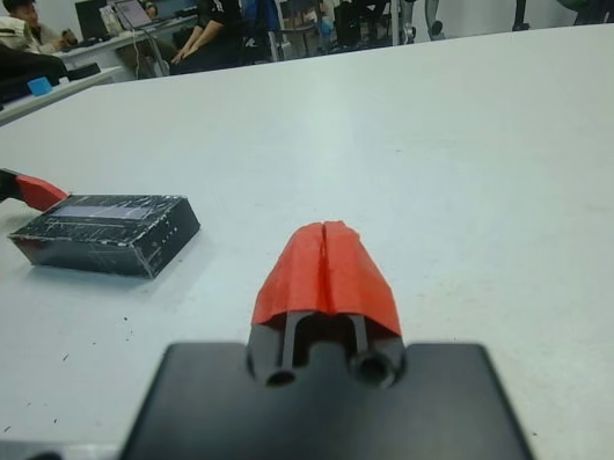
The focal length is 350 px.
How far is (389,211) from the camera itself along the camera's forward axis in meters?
0.229

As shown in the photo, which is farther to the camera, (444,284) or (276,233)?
(276,233)

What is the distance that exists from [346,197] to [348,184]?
21mm

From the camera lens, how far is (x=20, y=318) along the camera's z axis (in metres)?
0.205

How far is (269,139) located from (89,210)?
20.0cm

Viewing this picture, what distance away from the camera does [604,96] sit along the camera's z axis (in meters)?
0.339

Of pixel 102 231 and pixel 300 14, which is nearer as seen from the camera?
pixel 102 231

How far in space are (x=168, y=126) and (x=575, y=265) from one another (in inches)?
19.65

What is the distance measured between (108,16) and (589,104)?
12.092 ft

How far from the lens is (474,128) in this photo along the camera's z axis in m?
0.327

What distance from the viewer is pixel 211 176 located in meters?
0.335

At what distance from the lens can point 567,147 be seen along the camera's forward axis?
0.262 m

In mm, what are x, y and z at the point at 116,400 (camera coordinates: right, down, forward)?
(-80, 71, 142)

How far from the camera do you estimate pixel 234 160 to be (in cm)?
35.9

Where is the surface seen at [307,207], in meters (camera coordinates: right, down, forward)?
(0.001, -0.016, 0.255)

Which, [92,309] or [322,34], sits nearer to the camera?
[92,309]

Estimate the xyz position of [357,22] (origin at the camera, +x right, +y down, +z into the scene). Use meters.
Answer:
(0.454, -1.838, 3.247)

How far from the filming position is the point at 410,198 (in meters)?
0.238

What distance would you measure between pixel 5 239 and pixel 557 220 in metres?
0.418

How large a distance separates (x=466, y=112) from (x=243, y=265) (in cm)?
29.4

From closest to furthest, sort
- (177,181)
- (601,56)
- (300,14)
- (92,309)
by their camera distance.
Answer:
1. (92,309)
2. (177,181)
3. (601,56)
4. (300,14)

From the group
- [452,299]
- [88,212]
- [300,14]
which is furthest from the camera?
[300,14]

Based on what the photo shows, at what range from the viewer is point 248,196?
0.288 metres
